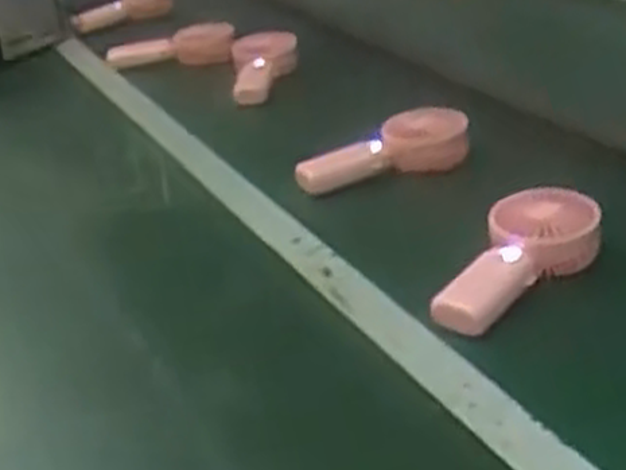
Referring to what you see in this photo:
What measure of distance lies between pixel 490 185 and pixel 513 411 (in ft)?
1.505

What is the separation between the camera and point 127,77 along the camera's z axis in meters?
1.462

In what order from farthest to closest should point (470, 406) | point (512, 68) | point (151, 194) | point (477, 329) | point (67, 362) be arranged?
1. point (512, 68)
2. point (151, 194)
3. point (67, 362)
4. point (477, 329)
5. point (470, 406)

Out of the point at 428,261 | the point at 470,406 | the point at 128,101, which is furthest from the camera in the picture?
the point at 128,101

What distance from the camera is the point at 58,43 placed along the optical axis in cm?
150.7

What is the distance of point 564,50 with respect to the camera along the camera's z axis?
5.089 feet

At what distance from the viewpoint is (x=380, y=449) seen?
64.1 centimetres

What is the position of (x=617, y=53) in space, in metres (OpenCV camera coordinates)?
(0.444, -0.265, 1.541)

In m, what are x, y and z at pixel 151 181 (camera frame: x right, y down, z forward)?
(-0.163, -0.054, 1.066)

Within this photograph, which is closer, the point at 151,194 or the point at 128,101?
the point at 151,194

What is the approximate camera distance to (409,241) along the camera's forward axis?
1140mm

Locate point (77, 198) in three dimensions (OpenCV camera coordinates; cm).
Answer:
(-24.5, -3.8, 109.9)

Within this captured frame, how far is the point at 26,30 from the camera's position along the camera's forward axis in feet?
4.911

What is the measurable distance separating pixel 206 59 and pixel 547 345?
79.8cm

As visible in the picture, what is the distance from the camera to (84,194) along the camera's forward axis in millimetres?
1107

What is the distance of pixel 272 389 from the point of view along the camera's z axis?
0.687m

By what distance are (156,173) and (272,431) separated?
470 millimetres

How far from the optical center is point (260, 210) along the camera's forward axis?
0.990 meters

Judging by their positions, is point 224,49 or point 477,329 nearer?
point 477,329

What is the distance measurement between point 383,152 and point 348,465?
1.496ft

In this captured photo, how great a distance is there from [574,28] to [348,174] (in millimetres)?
667

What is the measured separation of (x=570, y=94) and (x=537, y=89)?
0.048m

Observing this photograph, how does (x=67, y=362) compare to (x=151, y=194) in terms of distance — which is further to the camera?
(x=151, y=194)
